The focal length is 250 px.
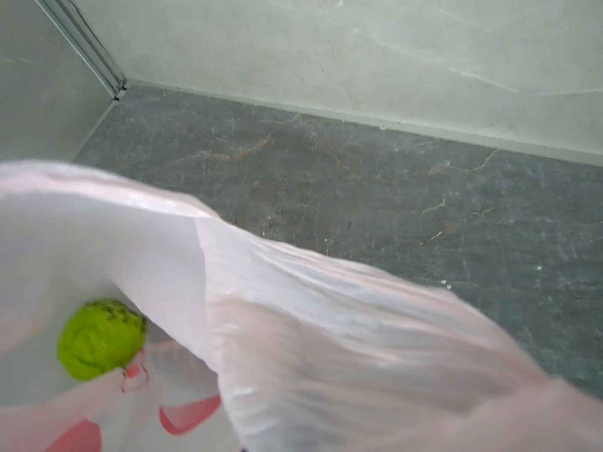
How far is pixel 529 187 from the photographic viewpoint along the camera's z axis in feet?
1.142

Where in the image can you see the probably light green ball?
(101, 339)

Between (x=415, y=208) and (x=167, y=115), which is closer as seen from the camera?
(x=415, y=208)

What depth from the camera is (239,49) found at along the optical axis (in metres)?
0.410

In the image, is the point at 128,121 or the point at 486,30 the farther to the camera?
the point at 128,121

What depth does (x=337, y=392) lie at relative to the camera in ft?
0.550

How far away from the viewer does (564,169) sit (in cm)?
35.4

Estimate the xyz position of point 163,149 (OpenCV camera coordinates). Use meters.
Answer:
(-0.243, -0.126, 0.438)

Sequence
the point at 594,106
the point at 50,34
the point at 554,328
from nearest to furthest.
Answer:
the point at 554,328 < the point at 594,106 < the point at 50,34

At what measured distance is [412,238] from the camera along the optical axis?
1.097 ft

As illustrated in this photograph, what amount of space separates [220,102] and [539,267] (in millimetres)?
532

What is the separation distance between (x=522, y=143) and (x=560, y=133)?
45 mm

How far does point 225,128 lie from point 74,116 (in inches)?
13.70

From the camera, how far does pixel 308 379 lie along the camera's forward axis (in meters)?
0.157

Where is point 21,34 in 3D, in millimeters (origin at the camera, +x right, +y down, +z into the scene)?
(-469, -302, 410)

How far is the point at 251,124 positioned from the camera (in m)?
0.441

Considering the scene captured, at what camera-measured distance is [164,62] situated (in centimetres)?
48.1

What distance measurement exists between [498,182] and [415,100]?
0.528ft
